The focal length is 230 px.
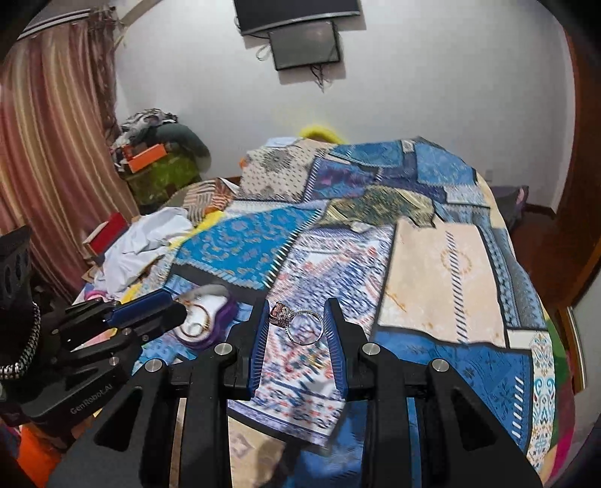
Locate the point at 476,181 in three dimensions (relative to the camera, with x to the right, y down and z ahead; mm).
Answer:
(561, -206, 523)

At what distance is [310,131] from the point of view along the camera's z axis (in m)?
1.379

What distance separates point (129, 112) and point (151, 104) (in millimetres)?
353

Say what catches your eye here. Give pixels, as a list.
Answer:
- pink stone (278, 315)

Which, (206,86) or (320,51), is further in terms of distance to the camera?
(206,86)

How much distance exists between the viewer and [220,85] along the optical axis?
4.219 ft

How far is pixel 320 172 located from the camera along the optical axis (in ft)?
2.216

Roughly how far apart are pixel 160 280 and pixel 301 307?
31.7 cm

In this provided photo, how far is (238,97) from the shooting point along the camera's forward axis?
1333mm

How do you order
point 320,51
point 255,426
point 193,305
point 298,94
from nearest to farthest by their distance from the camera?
point 255,426 → point 193,305 → point 320,51 → point 298,94

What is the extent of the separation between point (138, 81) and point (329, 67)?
1.660 metres

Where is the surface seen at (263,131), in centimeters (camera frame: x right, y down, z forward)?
(-20.2, -82.1, 147.5)

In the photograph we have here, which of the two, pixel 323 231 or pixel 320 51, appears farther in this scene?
pixel 320 51

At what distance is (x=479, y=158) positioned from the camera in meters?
1.120

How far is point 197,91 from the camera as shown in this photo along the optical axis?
133.8cm

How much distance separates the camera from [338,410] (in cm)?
14.8

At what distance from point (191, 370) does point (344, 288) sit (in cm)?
21.1

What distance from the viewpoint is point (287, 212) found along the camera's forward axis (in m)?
0.524
